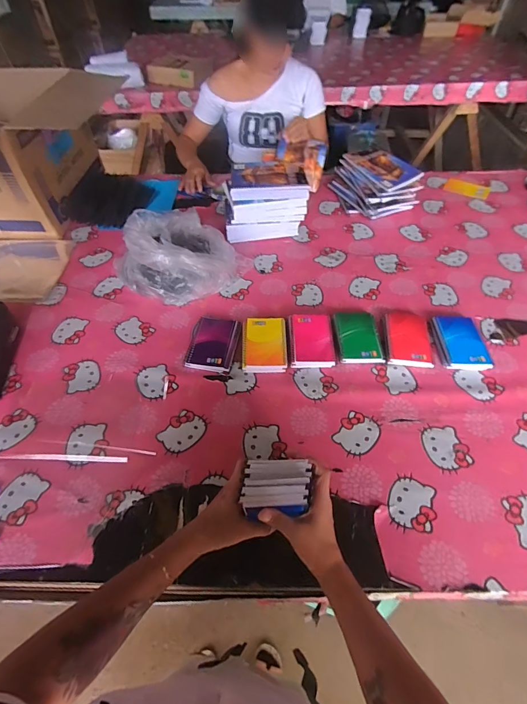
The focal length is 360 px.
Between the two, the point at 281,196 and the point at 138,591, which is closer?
the point at 138,591

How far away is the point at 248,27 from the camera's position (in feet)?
3.921

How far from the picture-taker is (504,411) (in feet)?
2.269

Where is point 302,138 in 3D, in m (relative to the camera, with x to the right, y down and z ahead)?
(0.133, -0.715, 1.232)

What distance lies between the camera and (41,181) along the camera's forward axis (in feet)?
3.304

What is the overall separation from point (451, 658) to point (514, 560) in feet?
3.074

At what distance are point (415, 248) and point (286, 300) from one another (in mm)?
423

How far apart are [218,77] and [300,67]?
0.942 ft

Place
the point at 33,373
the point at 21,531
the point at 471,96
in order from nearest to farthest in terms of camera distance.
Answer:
the point at 21,531, the point at 33,373, the point at 471,96

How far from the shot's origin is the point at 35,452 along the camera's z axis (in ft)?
2.154

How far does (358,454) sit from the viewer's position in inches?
25.26

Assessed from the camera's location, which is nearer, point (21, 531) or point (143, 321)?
point (21, 531)

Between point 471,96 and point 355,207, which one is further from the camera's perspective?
point 471,96

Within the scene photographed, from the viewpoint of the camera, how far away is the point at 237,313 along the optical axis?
2.861ft

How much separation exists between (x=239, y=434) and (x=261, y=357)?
168mm

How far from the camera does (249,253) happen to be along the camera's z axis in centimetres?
100.9

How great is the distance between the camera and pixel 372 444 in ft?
2.141

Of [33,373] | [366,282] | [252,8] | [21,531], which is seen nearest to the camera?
[21,531]

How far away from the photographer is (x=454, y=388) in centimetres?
72.7

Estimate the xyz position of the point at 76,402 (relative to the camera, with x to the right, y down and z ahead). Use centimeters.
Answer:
(-36.9, 10.1, 71.5)

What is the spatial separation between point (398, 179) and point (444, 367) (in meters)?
0.654

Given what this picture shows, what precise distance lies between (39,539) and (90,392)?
27.0 cm

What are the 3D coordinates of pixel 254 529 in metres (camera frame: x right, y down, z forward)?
(-0.012, 0.239, 0.490)
